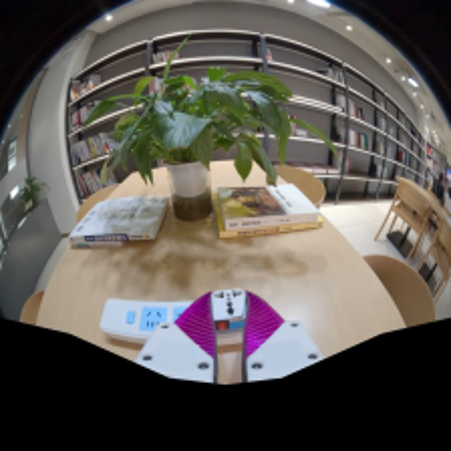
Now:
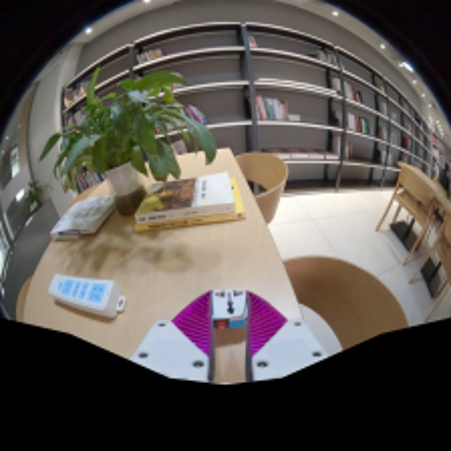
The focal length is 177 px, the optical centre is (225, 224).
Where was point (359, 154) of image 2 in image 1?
[356, 168]
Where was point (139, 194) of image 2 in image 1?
[207, 197]
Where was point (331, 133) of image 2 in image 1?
[332, 149]
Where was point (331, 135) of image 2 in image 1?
[331, 150]
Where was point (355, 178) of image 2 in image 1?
[351, 191]
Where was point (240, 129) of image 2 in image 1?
hidden
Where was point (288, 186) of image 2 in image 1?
hidden
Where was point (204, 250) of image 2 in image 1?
[309, 254]
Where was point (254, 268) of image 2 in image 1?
[351, 265]
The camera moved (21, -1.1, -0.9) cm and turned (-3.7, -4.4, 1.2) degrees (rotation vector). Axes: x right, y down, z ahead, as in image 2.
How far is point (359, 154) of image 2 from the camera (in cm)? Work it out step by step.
In image 1: (356, 168)
Lens distortion: too large to triangulate
Depth ~ 190.6 cm
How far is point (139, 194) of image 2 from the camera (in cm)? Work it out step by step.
In image 1: (207, 197)
Lens distortion: too large to triangulate
Depth ~ 41.0 cm
